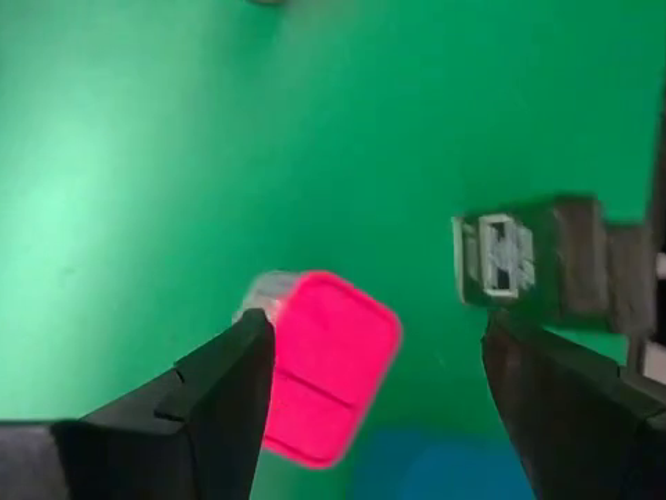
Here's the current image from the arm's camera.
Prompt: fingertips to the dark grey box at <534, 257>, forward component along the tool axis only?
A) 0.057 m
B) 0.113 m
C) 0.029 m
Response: B)

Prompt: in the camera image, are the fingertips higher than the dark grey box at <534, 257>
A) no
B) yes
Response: A)

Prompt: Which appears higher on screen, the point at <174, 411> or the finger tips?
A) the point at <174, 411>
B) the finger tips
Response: B)

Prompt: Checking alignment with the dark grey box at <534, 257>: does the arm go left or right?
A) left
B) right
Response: B)

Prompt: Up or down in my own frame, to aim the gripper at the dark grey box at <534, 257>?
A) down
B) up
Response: A)

